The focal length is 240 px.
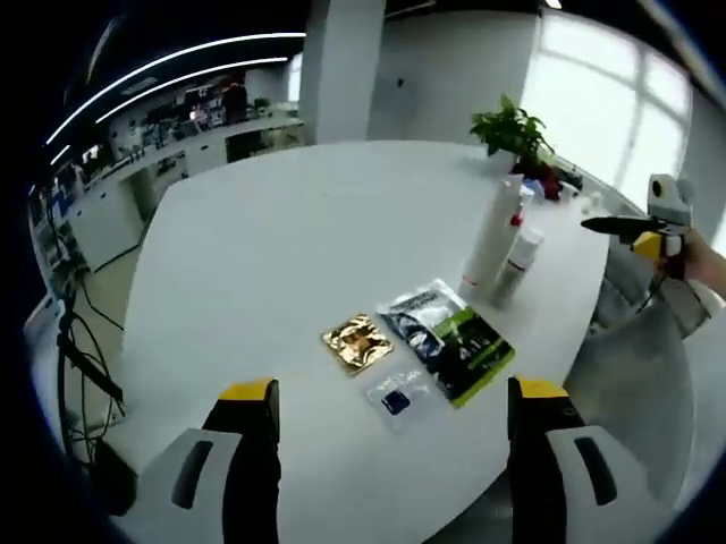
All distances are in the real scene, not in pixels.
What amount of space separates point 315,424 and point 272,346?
0.105 meters

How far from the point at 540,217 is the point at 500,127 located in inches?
19.26

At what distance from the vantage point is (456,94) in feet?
6.588

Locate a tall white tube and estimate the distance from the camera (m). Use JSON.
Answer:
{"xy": [495, 232], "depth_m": 0.260}

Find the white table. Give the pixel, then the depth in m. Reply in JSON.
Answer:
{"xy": [284, 249], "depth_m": 0.376}

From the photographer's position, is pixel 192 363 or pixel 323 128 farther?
pixel 323 128

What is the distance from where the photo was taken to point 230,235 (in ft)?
1.293

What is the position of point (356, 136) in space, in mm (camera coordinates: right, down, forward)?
(-367, -1804, 2636)

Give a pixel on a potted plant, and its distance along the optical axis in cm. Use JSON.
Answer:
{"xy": [513, 127], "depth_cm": 78.4}

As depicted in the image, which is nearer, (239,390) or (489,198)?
(239,390)

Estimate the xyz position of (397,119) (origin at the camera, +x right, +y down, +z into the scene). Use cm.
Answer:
(15.9, -216.1, 272.9)

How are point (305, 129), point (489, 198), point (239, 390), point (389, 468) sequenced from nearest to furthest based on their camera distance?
point (239, 390) < point (389, 468) < point (489, 198) < point (305, 129)

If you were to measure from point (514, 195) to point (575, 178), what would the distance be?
1500mm

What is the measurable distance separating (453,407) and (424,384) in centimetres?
4.0

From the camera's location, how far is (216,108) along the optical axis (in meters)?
2.342

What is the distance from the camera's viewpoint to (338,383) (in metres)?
0.230

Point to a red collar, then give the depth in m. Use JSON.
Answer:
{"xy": [516, 220], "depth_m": 0.266}

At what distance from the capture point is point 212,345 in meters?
0.232

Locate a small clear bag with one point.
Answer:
(396, 397)

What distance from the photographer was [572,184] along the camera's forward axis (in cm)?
109.4

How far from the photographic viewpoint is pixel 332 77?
1.859 m

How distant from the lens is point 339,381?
9.13 inches
